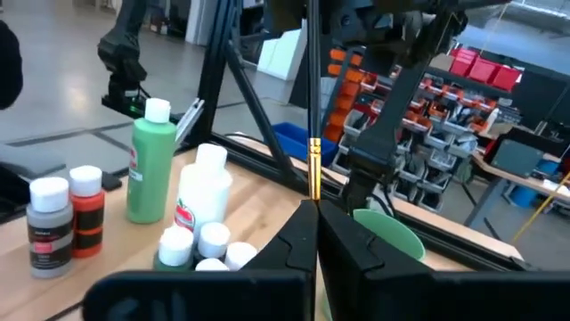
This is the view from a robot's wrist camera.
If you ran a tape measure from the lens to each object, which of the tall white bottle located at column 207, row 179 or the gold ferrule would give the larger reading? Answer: the tall white bottle
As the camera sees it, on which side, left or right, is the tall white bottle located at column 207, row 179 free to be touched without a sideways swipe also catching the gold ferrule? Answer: left
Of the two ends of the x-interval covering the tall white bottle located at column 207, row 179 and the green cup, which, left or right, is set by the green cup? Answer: right
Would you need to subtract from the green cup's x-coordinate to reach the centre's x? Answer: yes
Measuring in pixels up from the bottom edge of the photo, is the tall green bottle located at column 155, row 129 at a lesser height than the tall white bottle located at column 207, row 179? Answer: no
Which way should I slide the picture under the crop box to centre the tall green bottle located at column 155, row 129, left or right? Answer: right
